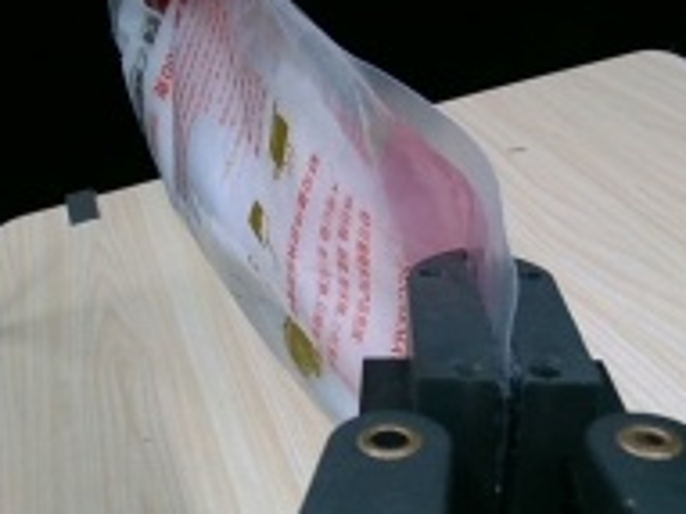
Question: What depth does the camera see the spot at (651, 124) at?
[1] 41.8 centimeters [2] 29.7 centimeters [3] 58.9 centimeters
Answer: 3

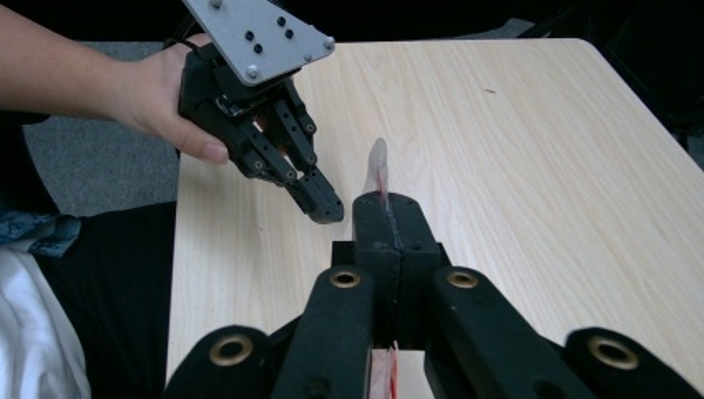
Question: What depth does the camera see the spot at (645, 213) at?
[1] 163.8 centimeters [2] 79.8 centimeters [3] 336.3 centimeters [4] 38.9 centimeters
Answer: 4

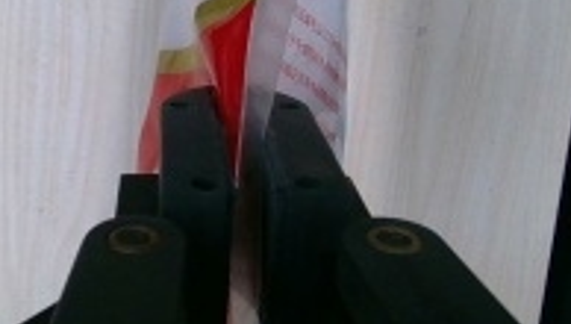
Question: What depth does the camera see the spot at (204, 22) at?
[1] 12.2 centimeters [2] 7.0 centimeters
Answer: 1

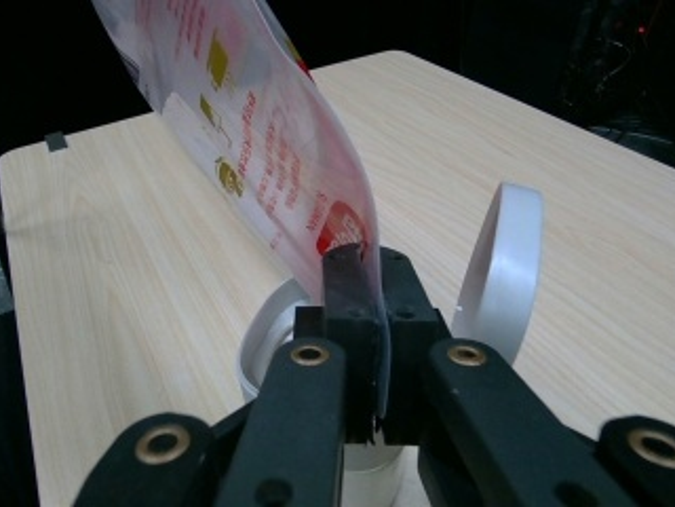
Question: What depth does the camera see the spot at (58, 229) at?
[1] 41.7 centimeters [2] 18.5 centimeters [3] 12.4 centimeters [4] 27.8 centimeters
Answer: 1

